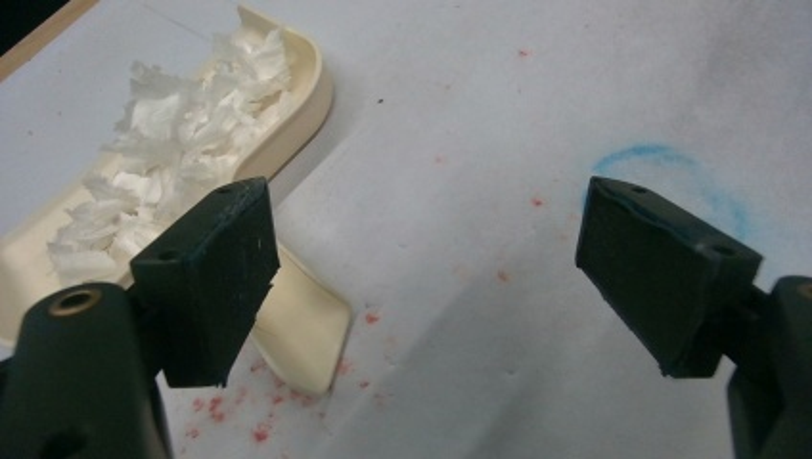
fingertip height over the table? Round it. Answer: ~4 cm
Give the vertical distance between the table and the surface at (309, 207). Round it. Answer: ~0 cm
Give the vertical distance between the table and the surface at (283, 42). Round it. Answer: ~2 cm
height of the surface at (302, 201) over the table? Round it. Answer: ~0 cm
